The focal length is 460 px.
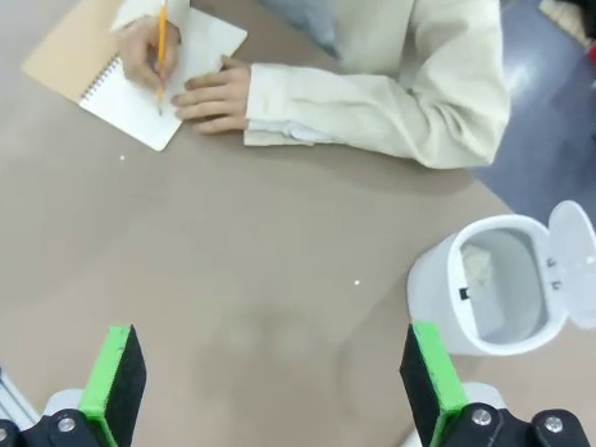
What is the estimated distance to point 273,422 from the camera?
0.486 metres

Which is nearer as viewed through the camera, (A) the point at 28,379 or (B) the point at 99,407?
(B) the point at 99,407

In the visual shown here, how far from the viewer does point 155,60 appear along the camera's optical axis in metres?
0.567

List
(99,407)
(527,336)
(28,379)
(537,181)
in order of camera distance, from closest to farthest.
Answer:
(99,407), (527,336), (28,379), (537,181)

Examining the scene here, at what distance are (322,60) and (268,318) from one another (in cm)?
34.4

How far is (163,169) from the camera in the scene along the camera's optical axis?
1.807ft

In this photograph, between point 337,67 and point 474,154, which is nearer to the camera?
point 474,154

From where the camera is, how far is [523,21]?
68.93 inches

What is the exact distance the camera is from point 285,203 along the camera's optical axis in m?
0.549

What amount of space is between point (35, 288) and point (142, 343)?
6.13 inches

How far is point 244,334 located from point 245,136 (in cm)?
23.4

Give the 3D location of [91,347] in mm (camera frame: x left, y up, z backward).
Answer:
(240, -144, -492)

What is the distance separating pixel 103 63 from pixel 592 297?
0.642 m

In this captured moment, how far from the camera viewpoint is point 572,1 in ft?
5.856

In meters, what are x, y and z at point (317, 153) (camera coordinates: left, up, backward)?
(-0.023, 0.087, -0.567)

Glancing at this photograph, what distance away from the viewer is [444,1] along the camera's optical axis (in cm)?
46.1

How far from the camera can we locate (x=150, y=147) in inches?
21.92

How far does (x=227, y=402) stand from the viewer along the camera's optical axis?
48.8 centimetres

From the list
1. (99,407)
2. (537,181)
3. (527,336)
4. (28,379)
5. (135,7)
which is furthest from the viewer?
(537,181)

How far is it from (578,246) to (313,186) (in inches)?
12.23

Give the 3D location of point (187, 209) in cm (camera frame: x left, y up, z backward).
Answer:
(13.0, 1.7, -54.0)

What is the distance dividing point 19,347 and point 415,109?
556 millimetres

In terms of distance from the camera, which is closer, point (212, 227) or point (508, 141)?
point (212, 227)
